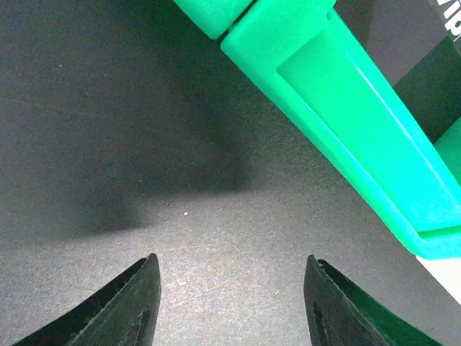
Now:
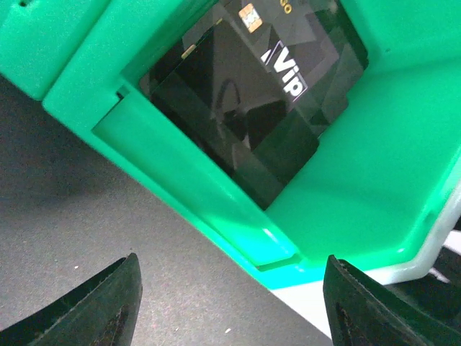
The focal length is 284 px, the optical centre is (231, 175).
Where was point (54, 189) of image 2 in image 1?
[167, 124]
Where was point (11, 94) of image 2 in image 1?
[133, 13]
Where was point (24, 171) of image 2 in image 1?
[140, 102]
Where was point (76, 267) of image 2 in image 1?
[183, 211]
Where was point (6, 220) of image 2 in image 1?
[122, 152]
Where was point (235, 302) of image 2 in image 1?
hidden
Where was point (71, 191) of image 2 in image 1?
[184, 127]
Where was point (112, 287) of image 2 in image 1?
on the gripper
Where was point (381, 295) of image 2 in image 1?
on the gripper
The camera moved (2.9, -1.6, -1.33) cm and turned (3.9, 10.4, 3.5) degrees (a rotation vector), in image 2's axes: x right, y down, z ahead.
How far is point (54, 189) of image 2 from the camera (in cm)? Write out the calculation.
In image 1: (167, 124)
Lens distortion: small
Corrected for the turn = (167, 124) rotated by (-3.9, -10.4, -3.5) degrees = (108, 147)
Shift in x = 108 − 54 = 54 px
Pixels from centre = 108 − 231 = -123 px
Depth = (focal length × move right − pixels from centre × move ahead) ÷ shift = (284 × 2.9 − (-123) × (-1.33)) ÷ 54 = (823.6 − 163.59) ÷ 54 = 660.01 ÷ 54 = 12.2 cm
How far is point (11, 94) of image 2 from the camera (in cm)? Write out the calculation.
In image 1: (133, 13)
Lens distortion: small
Corrected for the turn = (133, 13) rotated by (-3.9, -10.4, -3.5) degrees = (66, 33)
Shift in y = 33 − 94 = -61 px
Pixels from centre = 33 − 175 = -142 px
Depth = (focal length × move down − pixels from centre × move ahead) ÷ shift = (284 × (-1.6) − (-142) × (-1.33)) ÷ (-61) = (-454.4 − 188.86) ÷ (-61) = -643.26 ÷ (-61) = 10.5 cm
